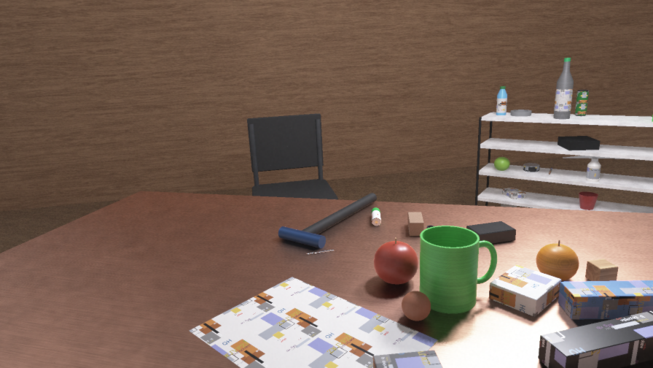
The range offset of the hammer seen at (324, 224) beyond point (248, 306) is 27.9 cm.
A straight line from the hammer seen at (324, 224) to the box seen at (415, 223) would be 20.2 cm long.
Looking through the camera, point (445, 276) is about 65.3 cm away.
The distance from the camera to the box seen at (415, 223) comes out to 94.7 cm.
